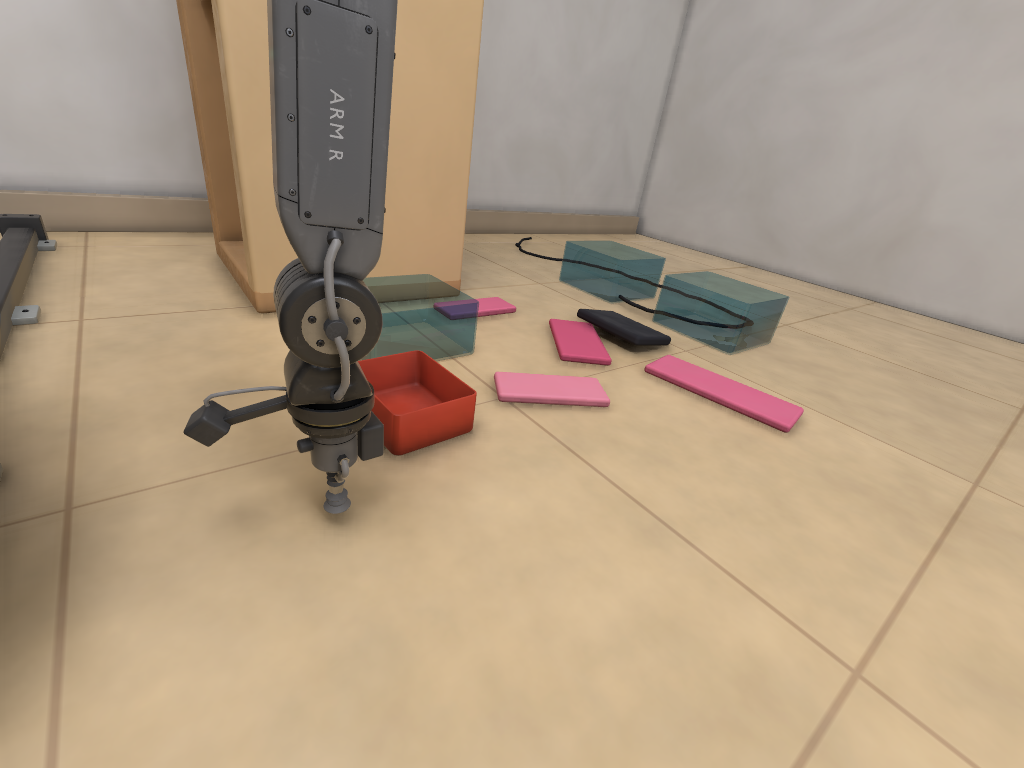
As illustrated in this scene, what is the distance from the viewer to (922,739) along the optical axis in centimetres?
34.4

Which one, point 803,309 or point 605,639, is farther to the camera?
point 803,309

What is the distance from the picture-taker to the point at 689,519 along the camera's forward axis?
20.69 inches

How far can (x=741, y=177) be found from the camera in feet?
6.750

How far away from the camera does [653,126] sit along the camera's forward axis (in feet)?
7.548

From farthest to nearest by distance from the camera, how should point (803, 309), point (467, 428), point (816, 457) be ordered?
1. point (803, 309)
2. point (816, 457)
3. point (467, 428)

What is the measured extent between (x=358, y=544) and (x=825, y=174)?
2177 mm

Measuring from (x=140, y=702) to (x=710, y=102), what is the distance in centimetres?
260.5

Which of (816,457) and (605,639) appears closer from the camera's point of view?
(605,639)

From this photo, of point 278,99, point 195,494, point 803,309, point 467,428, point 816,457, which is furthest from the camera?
point 803,309

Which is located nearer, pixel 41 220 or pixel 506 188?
pixel 41 220

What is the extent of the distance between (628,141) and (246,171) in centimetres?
197.4

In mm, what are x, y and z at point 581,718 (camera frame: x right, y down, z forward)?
(49, 236, 325)

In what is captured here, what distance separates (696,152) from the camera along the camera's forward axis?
2.195m

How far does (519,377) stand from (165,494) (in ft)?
1.564

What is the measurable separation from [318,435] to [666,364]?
68.6 centimetres

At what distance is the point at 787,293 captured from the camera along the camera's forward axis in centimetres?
168.6

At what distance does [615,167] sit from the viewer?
226.8 cm

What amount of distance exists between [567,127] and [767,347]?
1406 mm

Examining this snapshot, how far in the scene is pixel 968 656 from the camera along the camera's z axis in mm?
413

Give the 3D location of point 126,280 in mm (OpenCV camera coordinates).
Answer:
(-784, -210, 937)

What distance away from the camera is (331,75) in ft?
0.882

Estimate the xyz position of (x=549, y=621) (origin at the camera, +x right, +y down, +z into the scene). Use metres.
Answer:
(0.032, 0.200, 0.389)
